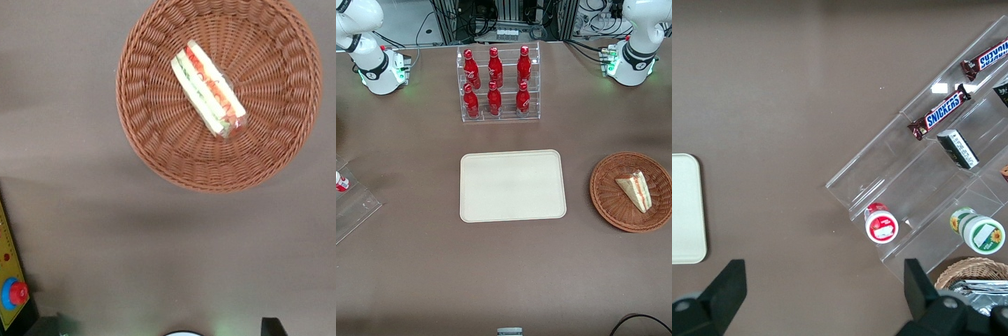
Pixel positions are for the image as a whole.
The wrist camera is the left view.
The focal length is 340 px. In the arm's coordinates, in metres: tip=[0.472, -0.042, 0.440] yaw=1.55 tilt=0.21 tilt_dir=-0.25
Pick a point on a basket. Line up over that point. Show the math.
Basket: pixel (160, 145)
Where the gripper would land: (191, 150)
Error right in the picture ≈ -0.050 m
Error up in the picture ≈ 0.010 m
Picture right, in the arm's axes = (cos(yaw), sin(yaw)) = (cos(1.55), sin(1.55)) = (0.021, 1.000)
Picture up, in the arm's axes = (-sin(yaw), cos(yaw)) = (-1.000, 0.021)
Move = error right × picture right + error up × picture up = -0.050 × (0.021, 1.000) + 0.010 × (-1.000, 0.021) = (-0.011, -0.050) m
Goal = tip + move = (0.472, -0.042) + (-0.011, -0.050) = (0.461, -0.092) m
Distance to move = √((-0.011)² + (-0.050)²) = 0.051 m
Lined up to begin with (within 0.02 m)? 0.051 ≥ 0.02, so no
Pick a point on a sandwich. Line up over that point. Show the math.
Sandwich: pixel (210, 88)
Where the gripper would land: (191, 150)
Error right in the picture ≈ 0.028 m
Error up in the picture ≈ 0.099 m
Picture right, in the arm's axes = (cos(yaw), sin(yaw)) = (cos(1.55), sin(1.55)) = (0.021, 1.000)
Picture up, in the arm's axes = (-sin(yaw), cos(yaw)) = (-1.000, 0.021)
Move = error right × picture right + error up × picture up = 0.028 × (0.021, 1.000) + 0.099 × (-1.000, 0.021) = (-0.098, 0.030) m
Goal = tip + move = (0.472, -0.042) + (-0.098, 0.030) = (0.374, -0.012) m
Distance to move = √((-0.098)² + 0.030²) = 0.102 m
Lined up to begin with (within 0.02 m)? 0.102 ≥ 0.02, so no
